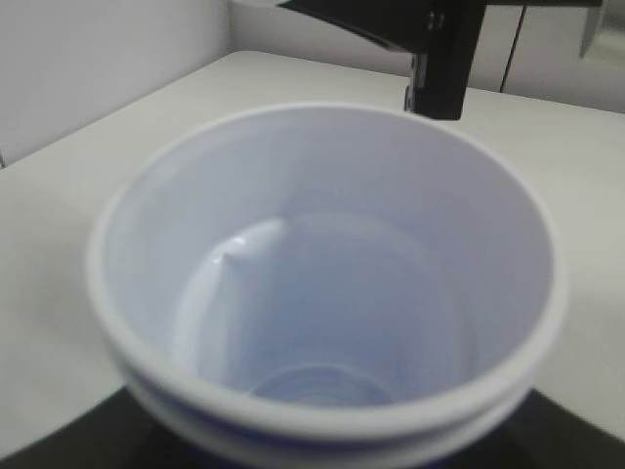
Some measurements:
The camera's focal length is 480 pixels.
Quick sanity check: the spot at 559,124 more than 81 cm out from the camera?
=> no
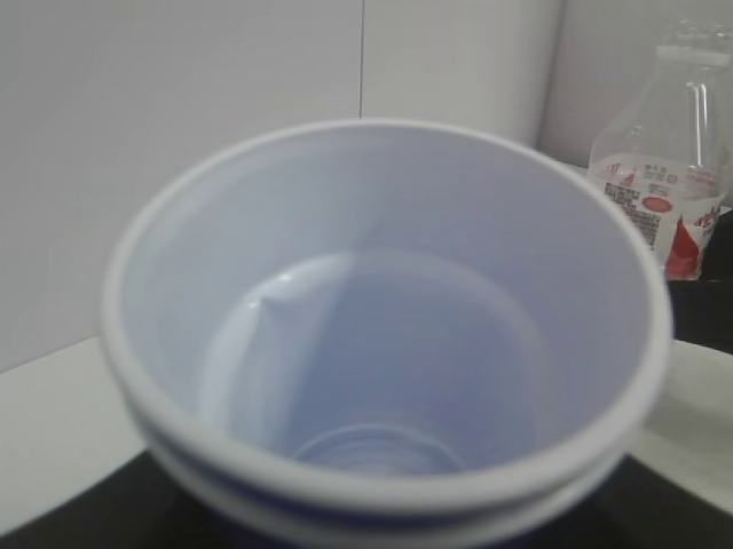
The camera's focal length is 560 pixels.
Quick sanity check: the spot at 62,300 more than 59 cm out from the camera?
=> no
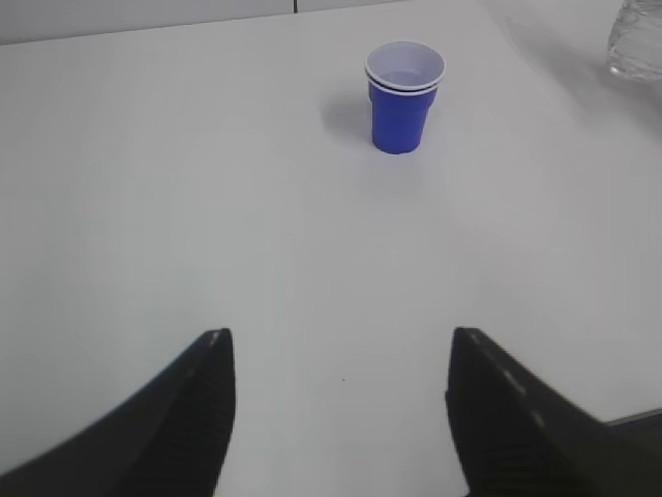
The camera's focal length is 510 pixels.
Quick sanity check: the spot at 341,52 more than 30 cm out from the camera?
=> yes
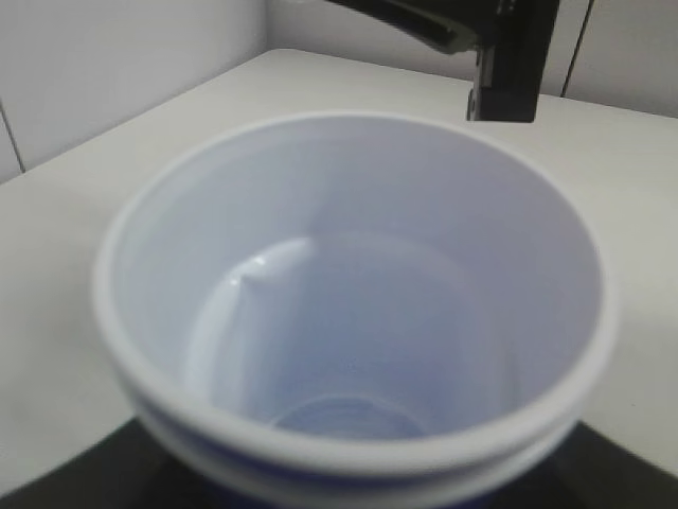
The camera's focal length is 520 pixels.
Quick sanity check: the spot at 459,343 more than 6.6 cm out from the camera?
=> yes
